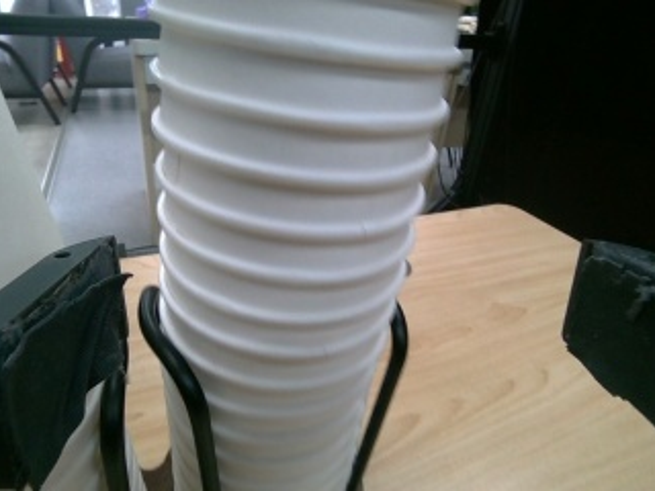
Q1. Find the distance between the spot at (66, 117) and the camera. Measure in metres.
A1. Estimated at 2.904 m.

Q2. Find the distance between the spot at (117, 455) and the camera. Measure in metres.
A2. Estimated at 0.116 m.

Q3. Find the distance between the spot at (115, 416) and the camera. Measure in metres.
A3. Estimated at 0.110 m.

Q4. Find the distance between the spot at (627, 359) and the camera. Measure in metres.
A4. Estimated at 0.079 m.

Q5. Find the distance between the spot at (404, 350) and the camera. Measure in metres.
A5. Estimated at 0.176 m.

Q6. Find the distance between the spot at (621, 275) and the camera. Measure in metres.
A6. Estimated at 0.079 m.

